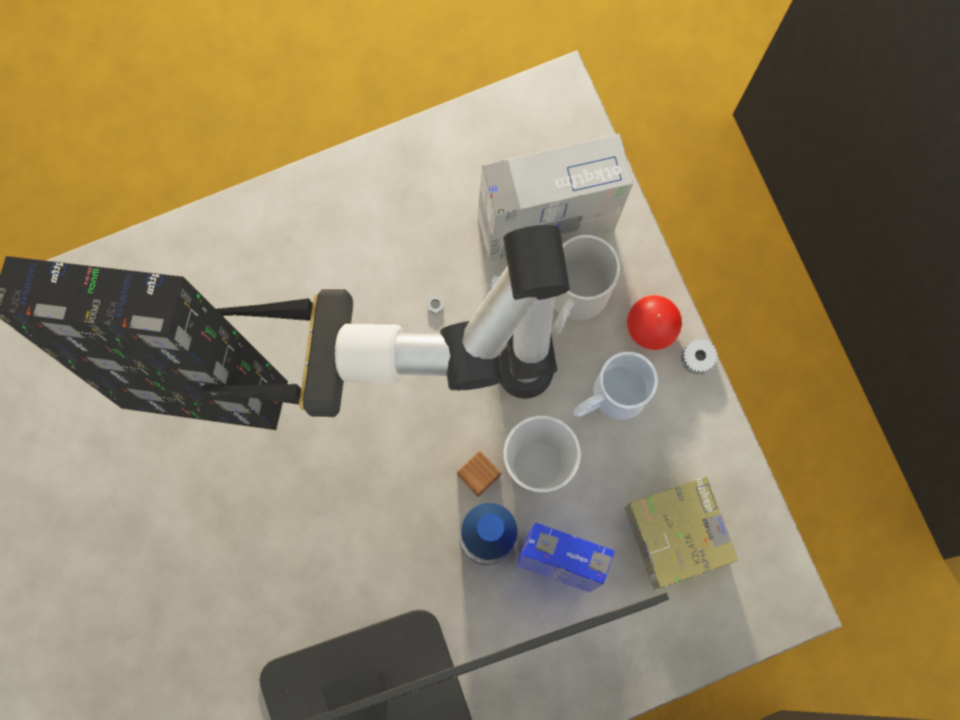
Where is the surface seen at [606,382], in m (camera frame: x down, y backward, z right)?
(0.027, -2.027, 0.153)

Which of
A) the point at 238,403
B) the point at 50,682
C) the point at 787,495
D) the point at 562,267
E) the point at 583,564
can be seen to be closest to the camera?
the point at 562,267

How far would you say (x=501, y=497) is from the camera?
200.0 centimetres

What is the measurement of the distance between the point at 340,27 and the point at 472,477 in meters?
1.100

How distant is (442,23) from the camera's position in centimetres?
279.8

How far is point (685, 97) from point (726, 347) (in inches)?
16.86

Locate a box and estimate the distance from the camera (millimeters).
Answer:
(565, 558), 1824 millimeters

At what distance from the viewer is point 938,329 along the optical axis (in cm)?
228.4

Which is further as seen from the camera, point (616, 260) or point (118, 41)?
point (118, 41)

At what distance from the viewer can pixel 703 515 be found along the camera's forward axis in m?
1.946

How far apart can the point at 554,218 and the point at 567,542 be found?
0.378 meters

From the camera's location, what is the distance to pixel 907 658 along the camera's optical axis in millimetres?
2618

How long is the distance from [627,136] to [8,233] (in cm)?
102.3

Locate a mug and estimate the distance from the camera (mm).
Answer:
(622, 387), 2026 mm

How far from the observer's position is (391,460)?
2.005m

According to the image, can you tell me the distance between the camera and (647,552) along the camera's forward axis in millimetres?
1937

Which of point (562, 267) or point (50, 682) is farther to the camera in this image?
point (50, 682)

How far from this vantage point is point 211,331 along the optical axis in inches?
62.03

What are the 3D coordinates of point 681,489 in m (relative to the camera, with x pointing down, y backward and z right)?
(0.151, -1.951, 0.235)
